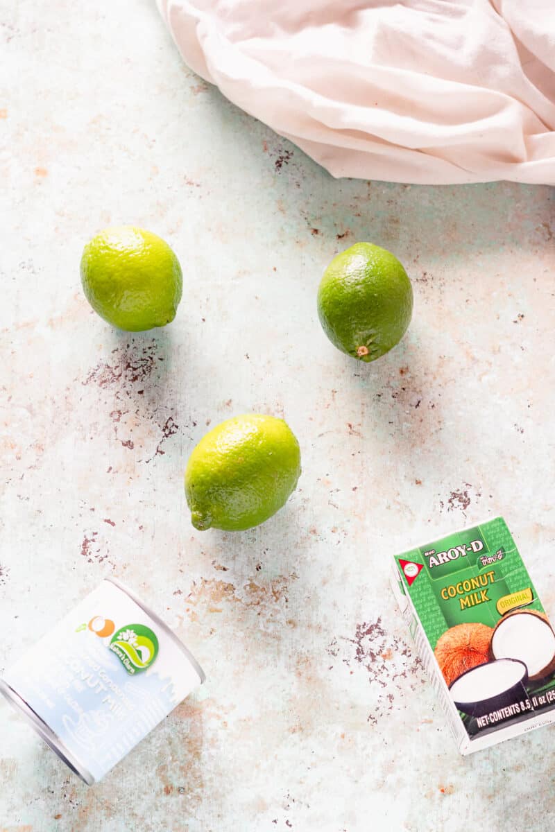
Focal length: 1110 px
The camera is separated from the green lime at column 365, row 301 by 607 millimeters.
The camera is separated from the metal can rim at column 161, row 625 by 575 millimeters.
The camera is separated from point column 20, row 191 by 687 millimeters.
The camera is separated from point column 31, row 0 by 708 millimeters.
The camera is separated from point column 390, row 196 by 697 millimeters.
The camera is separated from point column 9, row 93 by 699 millimeters.
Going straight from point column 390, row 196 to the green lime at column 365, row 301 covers 119 millimeters.
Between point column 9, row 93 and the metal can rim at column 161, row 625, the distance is 352 millimeters.
